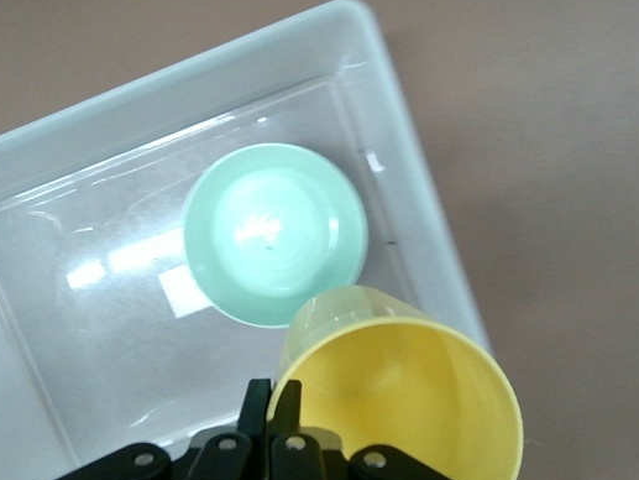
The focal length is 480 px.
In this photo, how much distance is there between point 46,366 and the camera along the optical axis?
1.165 ft

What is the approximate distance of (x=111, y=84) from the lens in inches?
13.46

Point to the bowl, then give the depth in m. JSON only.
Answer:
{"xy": [275, 235], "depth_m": 0.353}

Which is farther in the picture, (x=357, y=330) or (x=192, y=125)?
(x=192, y=125)

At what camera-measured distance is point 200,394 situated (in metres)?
0.36

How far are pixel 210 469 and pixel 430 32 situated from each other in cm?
33.1

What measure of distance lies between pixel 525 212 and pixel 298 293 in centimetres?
17.9

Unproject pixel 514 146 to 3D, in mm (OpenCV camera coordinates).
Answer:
(143, -68, 356)

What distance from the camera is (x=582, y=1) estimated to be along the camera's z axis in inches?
13.77

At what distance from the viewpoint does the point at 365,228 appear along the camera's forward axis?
0.35m

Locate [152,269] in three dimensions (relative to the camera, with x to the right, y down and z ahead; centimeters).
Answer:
(-12.5, 2.2, 35.2)

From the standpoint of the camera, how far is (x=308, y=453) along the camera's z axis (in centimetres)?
11.3

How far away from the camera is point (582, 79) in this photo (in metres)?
0.35

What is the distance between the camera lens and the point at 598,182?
0.36m

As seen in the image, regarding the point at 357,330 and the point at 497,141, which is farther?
the point at 497,141

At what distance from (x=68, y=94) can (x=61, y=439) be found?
262mm

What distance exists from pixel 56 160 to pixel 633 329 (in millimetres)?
432

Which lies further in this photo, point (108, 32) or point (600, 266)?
point (600, 266)
